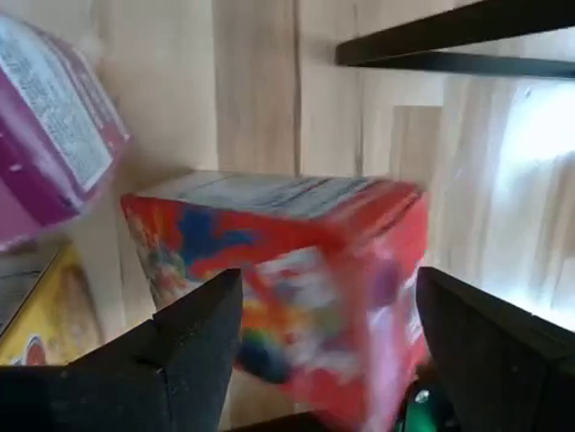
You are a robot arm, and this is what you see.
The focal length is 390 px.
Question: Which is farther out, the surface at (x=113, y=42) or the surface at (x=473, y=229)?
Answer: the surface at (x=473, y=229)

Question: Pick the nearer of the surface at (x=174, y=58) and the surface at (x=433, y=161).
Answer: the surface at (x=174, y=58)

Question: At what distance from the camera does the surface at (x=182, y=90) appear? Answer in cm.
Answer: about 19 cm

Question: Please estimate how far the surface at (x=433, y=161) lies from the surface at (x=473, y=229). Answer in cm.
Answer: about 6 cm

